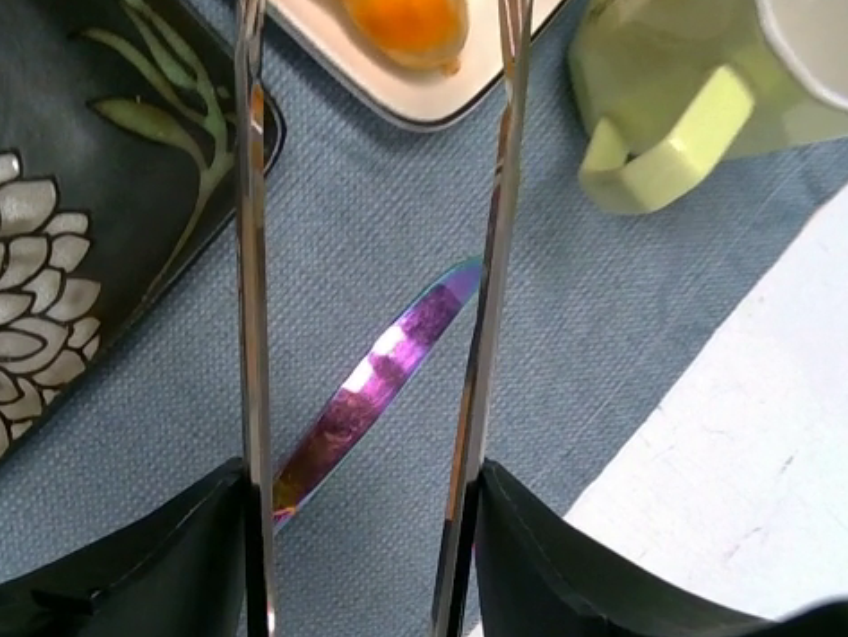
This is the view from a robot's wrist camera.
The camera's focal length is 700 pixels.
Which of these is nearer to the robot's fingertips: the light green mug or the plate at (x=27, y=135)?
Nearer: the light green mug
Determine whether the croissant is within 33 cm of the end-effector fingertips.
Yes.
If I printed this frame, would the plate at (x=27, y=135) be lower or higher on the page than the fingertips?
Higher.
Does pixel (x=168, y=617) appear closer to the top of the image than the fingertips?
No.
